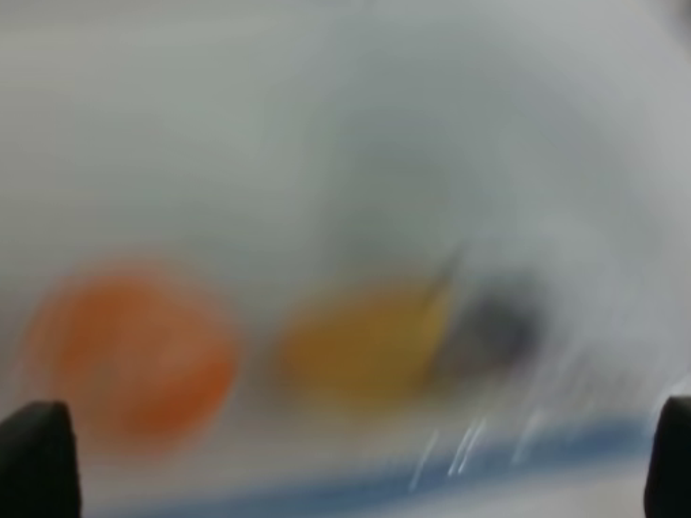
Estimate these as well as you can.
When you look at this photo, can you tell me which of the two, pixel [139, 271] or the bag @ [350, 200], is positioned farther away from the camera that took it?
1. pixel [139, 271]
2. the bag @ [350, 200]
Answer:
2. the bag @ [350, 200]
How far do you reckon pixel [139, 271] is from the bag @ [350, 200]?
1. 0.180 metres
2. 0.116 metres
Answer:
2. 0.116 metres
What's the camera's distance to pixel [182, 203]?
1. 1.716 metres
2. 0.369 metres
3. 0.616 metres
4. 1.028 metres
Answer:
2. 0.369 metres
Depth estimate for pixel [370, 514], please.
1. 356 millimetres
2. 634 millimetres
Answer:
1. 356 millimetres
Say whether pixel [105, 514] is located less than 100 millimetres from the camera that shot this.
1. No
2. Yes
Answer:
1. No
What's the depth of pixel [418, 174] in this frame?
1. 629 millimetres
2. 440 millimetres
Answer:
2. 440 millimetres
